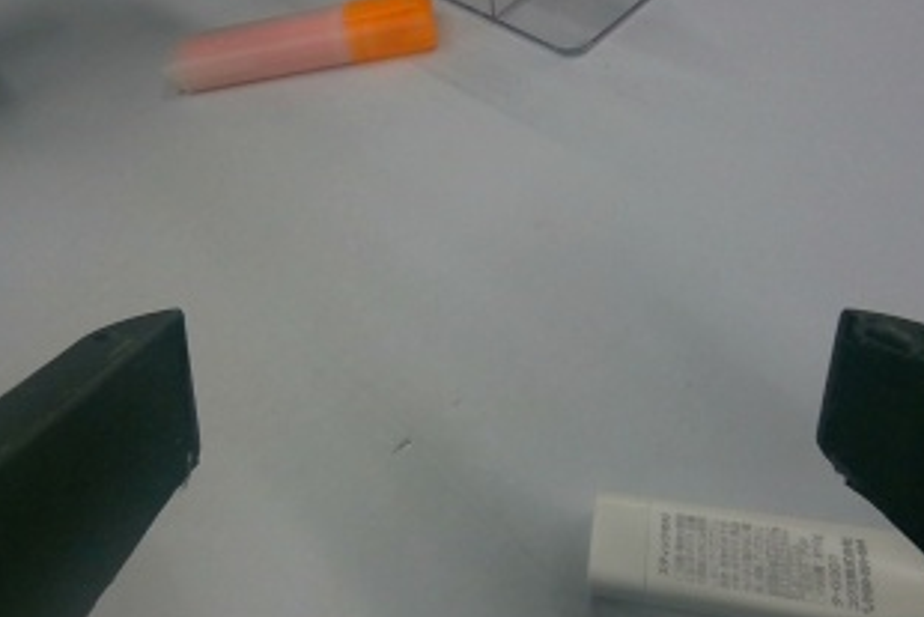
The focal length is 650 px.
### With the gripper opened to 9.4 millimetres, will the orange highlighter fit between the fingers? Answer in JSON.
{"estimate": false}

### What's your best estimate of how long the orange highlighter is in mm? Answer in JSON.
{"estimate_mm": 111}

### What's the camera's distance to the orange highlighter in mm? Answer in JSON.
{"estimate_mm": 258}

